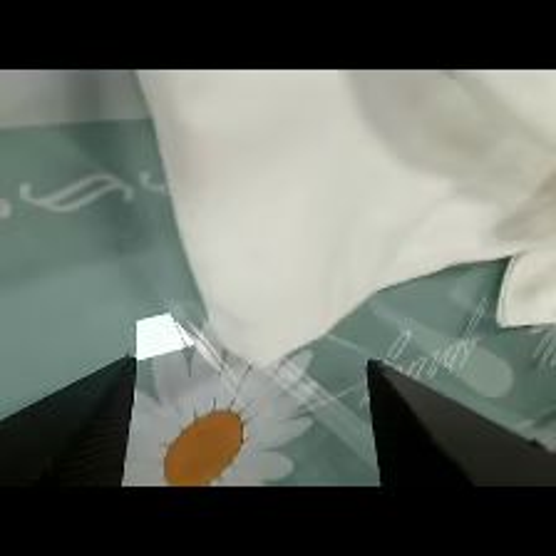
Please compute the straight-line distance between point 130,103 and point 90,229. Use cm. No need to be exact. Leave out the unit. 4
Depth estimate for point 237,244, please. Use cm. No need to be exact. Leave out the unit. 21
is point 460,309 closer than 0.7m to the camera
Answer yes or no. yes
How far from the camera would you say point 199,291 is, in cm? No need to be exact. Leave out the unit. 21
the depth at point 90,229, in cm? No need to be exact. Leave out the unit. 18
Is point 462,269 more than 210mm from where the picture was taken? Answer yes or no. yes
